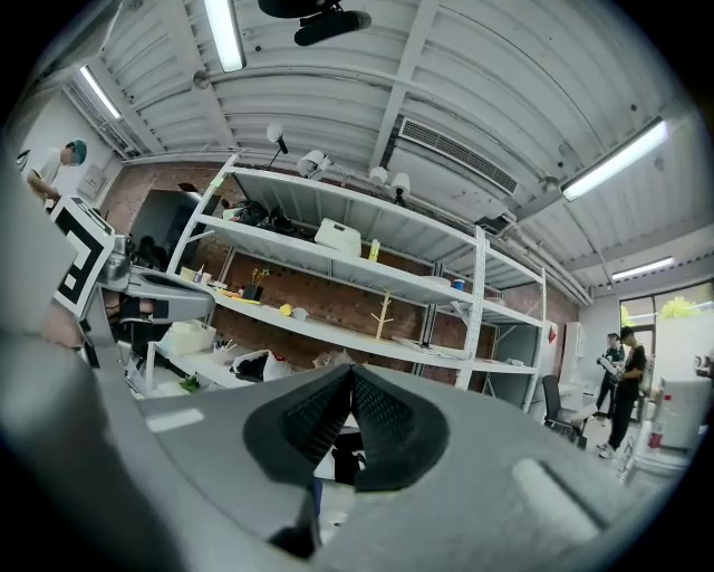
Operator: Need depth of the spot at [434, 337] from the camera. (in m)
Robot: Roughly 1.54 meters from the viewpoint.
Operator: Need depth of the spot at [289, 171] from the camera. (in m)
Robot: Roughly 1.69 meters from the viewpoint.
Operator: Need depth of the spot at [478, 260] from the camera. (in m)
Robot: Roughly 1.02 meters from the viewpoint.
